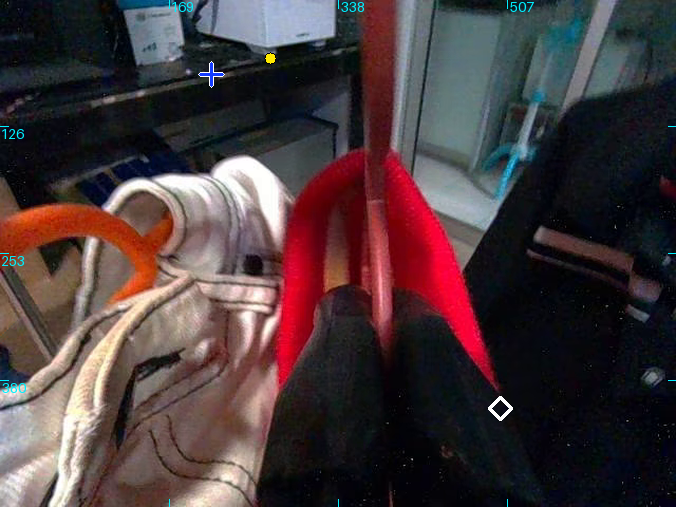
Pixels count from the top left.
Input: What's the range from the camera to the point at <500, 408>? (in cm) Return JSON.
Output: {"result_cm": 6.2}
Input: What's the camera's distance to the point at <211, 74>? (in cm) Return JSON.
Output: {"result_cm": 72.5}
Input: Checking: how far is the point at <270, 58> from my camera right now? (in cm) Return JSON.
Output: {"result_cm": 79.2}
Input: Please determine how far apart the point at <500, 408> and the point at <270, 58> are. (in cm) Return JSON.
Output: {"result_cm": 83.8}
